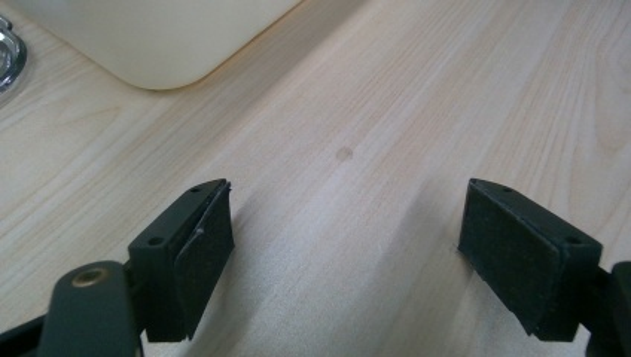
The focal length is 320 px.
Depth of the surface at (368, 36) from the viewer? Tell me briefly. -> 15.4 cm from the camera.
i need the depth for the surface at (90, 20)
Tell me briefly. -> 10.7 cm.
How far away from the viewer does the cream box at (159, 52) sit? Tell me briefly. -> 11.6 cm, roughly.
I'd like the distance from the camera to the surface at (93, 253). Tell me briefly. -> Roughly 10.2 cm from the viewpoint.
Could you estimate how far the surface at (170, 301) is from the camera? Answer in a sentence. -> The camera is 6.0 cm from the surface at (170, 301).
What depth does the camera see the surface at (314, 313) at? Tell me briefly. -> Somewhere near 9.4 cm.
